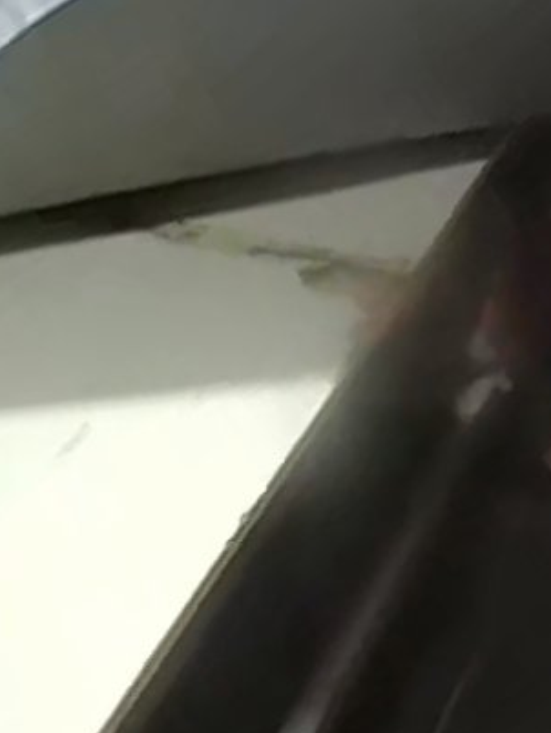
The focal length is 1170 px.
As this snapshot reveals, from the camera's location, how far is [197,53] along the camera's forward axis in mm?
1024

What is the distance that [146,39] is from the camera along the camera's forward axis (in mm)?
982

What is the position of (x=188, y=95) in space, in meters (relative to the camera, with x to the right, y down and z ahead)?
(-0.075, -0.236, 1.034)

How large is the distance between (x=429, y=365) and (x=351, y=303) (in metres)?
0.451

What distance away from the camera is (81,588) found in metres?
0.970

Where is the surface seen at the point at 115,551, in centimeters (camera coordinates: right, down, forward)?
(-13.4, 15.6, 98.1)

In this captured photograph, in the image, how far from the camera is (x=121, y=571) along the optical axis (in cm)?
97.7

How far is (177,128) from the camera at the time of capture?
1054 millimetres

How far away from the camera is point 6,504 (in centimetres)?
97.5

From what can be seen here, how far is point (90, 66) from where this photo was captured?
3.260 feet

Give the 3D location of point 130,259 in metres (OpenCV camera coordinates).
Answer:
(-0.156, -0.114, 1.270)

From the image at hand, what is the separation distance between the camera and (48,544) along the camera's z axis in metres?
0.974

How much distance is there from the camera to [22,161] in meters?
1.064
